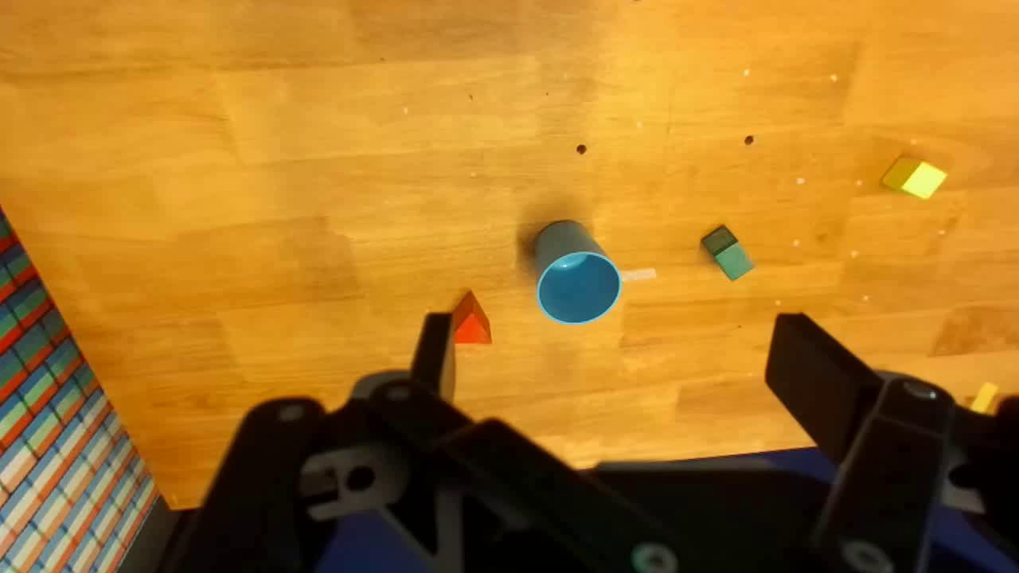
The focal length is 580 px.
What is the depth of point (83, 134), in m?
0.50
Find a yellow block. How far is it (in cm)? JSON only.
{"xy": [914, 176], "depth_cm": 55.7}
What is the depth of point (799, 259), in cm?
61.9
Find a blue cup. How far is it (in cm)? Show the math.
Location: (578, 273)
Edges: (576, 222), (580, 323)
Apparent size = √((580 − 576)² + (323 − 222)²) = 101 px
Physical size ≈ 9.8 cm
Distance = focal length × physical size ÷ apparent size = 580 × 9.8 ÷ 101 = 56.3 cm
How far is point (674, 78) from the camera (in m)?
0.51
